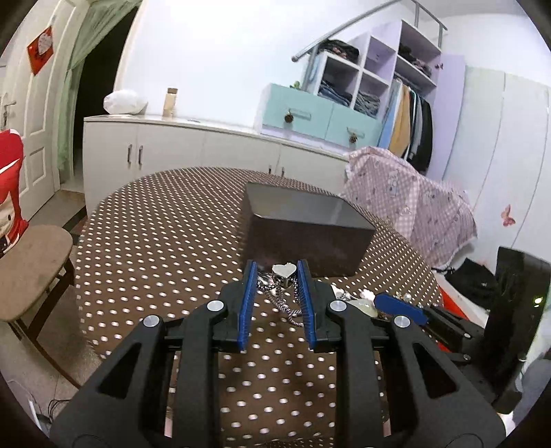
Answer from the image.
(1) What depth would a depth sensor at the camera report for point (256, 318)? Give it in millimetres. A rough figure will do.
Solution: about 157 mm
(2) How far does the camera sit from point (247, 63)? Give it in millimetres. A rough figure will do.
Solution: about 1163 mm
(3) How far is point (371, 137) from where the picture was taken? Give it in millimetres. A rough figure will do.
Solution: about 1170 mm
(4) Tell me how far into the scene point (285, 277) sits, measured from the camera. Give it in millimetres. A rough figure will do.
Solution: about 119 mm
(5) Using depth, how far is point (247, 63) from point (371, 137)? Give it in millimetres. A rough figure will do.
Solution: about 949 mm
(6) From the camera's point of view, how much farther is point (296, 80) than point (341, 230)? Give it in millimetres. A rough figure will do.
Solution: about 1070 mm
